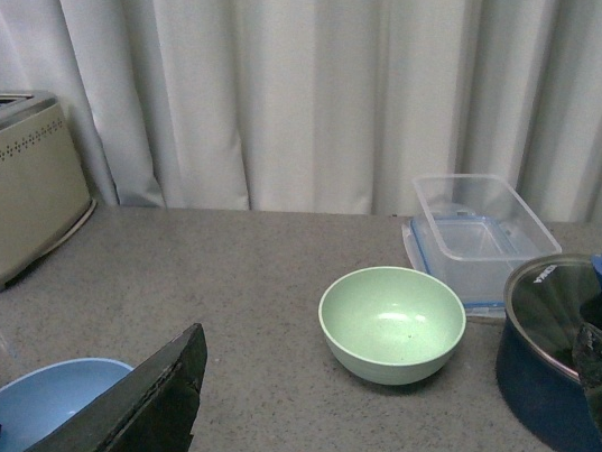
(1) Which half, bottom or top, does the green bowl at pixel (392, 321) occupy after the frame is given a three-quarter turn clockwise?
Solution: Top.
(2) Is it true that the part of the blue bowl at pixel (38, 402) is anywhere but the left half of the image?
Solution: No.
